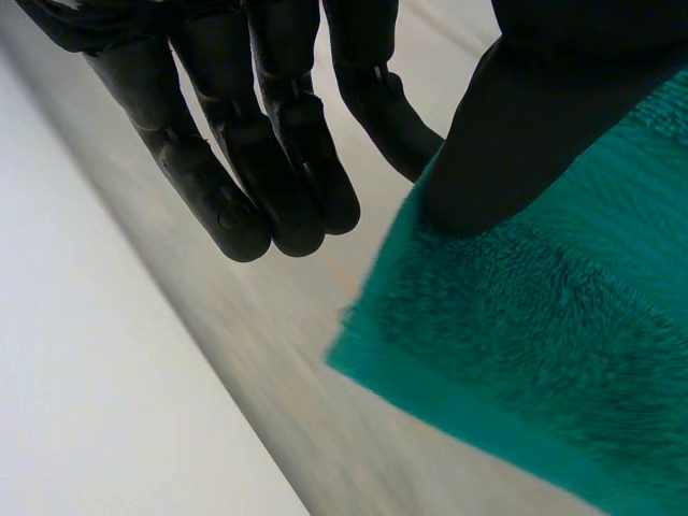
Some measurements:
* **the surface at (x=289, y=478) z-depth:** 49 cm
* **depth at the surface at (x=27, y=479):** 49 cm
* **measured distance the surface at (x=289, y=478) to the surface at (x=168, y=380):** 19 cm
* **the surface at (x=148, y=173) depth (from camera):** 58 cm
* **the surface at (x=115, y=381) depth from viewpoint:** 53 cm
